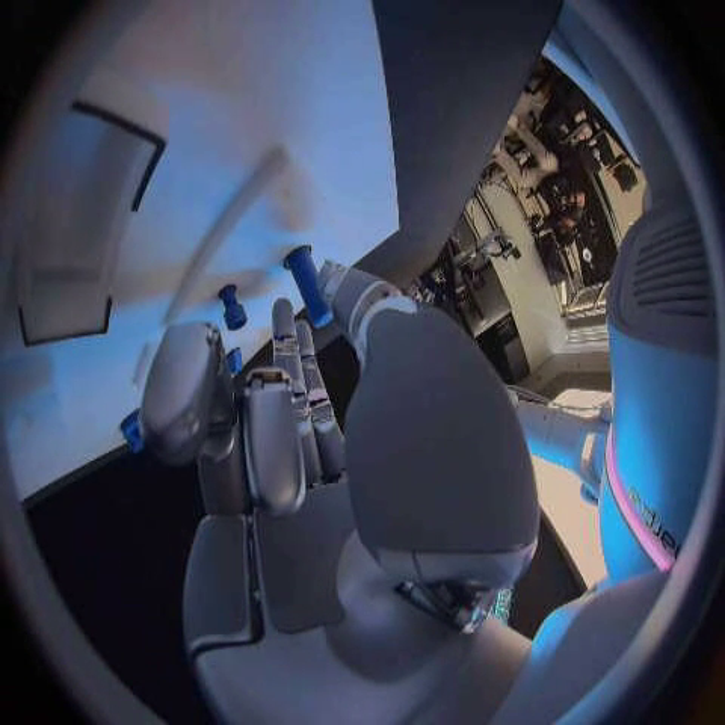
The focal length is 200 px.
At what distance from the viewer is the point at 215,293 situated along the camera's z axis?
0.334ft

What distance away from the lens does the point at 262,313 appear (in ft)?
0.564

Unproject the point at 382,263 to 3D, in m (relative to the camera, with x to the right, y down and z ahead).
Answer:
(0.039, -0.118, 0.288)

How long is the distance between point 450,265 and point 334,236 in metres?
0.529

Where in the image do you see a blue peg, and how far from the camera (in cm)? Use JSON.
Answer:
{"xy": [305, 281], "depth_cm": 12.1}

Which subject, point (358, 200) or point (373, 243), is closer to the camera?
point (358, 200)

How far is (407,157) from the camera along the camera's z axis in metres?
0.108

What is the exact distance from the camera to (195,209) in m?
0.057

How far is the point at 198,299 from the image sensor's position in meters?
0.096

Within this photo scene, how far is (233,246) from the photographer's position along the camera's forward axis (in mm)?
84

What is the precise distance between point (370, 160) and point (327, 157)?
3.2 centimetres

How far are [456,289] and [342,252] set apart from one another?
515mm

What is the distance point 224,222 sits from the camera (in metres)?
0.071

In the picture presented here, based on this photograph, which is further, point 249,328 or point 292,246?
point 249,328

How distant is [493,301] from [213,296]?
1.633m

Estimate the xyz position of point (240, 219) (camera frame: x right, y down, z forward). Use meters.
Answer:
(-0.052, -0.052, 0.075)

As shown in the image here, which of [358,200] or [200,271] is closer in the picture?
[200,271]

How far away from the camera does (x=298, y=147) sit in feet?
0.212
